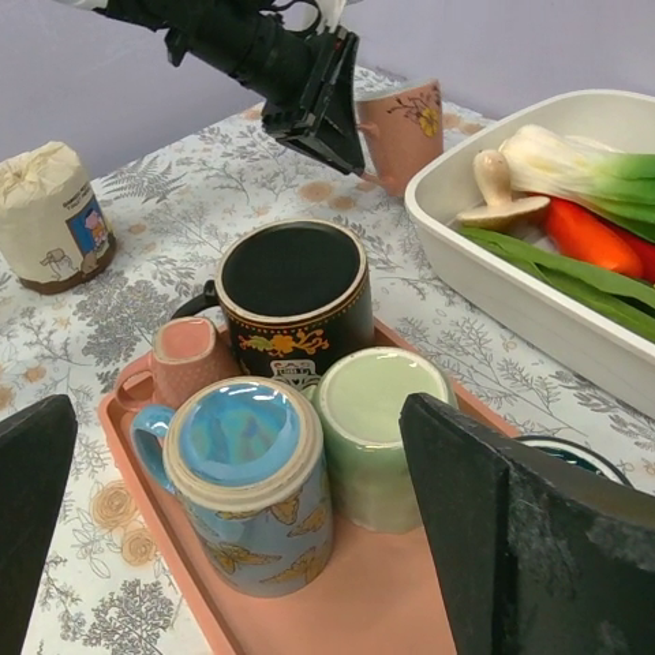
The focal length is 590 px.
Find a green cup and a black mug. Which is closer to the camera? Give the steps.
Green cup: pixel (374, 410), depth ≈ 33.3 cm
Black mug: pixel (294, 287), depth ≈ 38.0 cm
Comparison: 33.3 < 38.0
Closer: green cup
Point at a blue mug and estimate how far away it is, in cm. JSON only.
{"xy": [247, 471], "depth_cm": 28.7}
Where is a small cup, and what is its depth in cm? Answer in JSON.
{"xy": [187, 356], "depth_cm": 38.4}
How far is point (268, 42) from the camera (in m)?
0.479
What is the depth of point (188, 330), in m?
0.401
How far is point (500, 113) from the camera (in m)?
0.705
